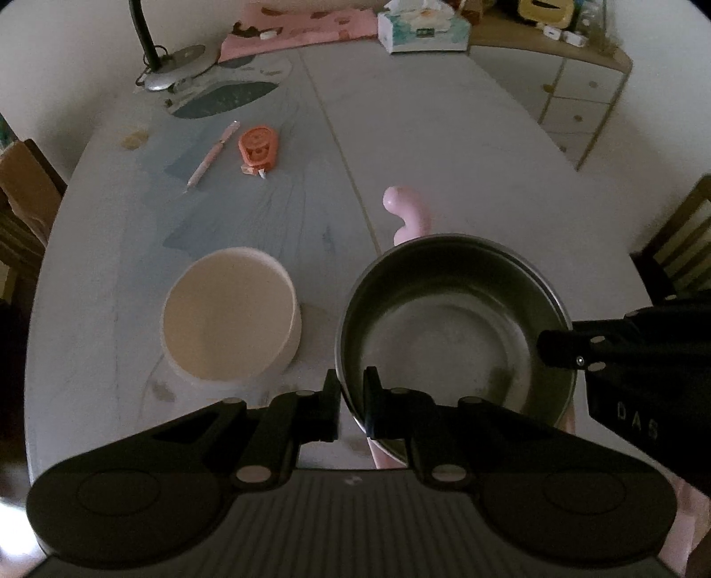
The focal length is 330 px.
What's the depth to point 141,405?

About 26.3 cm from the camera.

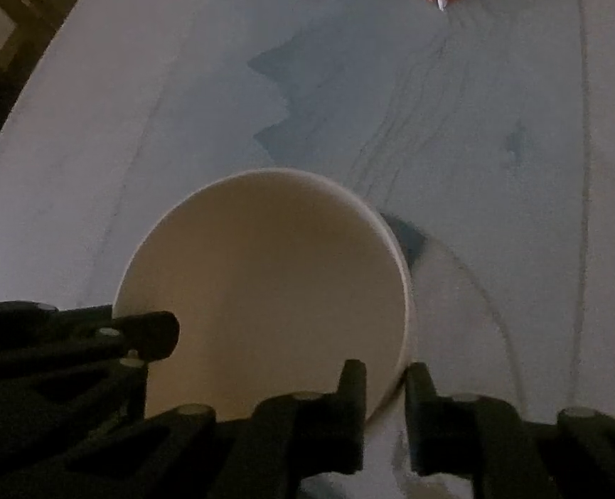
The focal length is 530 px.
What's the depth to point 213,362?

About 19.7 cm from the camera.

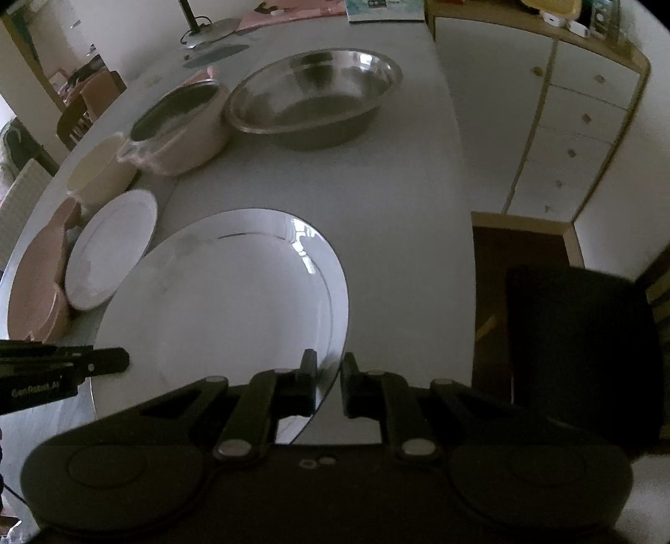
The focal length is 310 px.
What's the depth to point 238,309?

About 18.7 cm from the camera.

